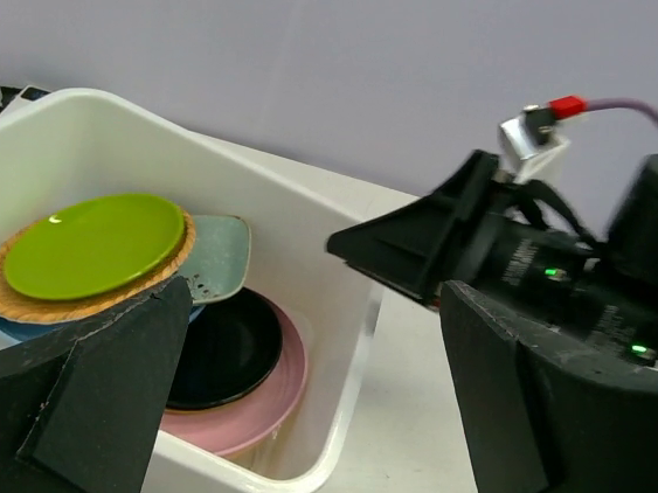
Depth of point 486,139 from the viewer (inches)? Number only.
Answer:
30.1
Let me know the depth of point 552,255. In inches, please. Number only.
Answer:
10.5
How far away from the viewer does point 178,312 sit (inches)? Number only.
Answer:
5.6
please estimate depth for point 49,112
In inches, please. Number only.
Answer:
16.1
Which is more close to camera, point 420,375 or point 554,50?
Answer:
point 420,375
Estimate the camera's range to point 295,304. In inches, please. Number only.
Answer:
20.6
Measure the straight-line distance from point 554,50 to point 486,139. In inches, please. Number only.
Answer:
6.4
